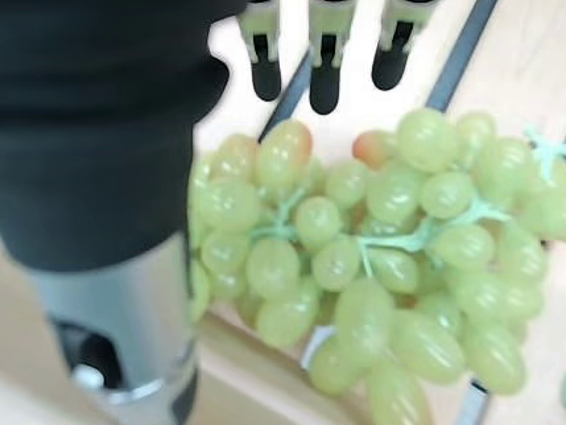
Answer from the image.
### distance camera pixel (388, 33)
About 13.0 cm

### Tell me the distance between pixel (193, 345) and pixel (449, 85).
About 20.7 cm

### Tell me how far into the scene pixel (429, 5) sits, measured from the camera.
About 11.4 cm

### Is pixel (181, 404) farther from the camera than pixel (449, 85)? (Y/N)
N

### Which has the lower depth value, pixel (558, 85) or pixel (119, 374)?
Pixel (119, 374)

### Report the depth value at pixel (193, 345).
About 8.1 cm

